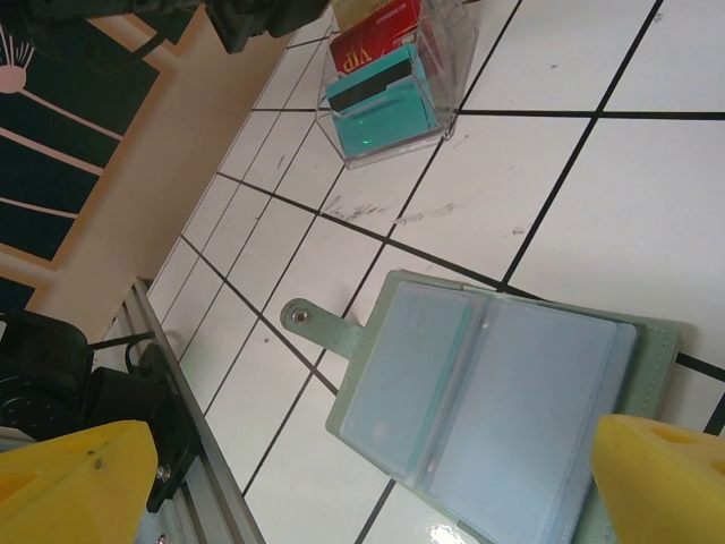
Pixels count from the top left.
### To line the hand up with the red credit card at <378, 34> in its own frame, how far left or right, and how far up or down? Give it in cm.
0.9 centimetres to the right, 8.5 centimetres up

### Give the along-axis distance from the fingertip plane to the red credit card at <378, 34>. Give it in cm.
29.3 centimetres

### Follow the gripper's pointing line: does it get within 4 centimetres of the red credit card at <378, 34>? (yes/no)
no

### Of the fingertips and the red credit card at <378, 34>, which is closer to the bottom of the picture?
the fingertips

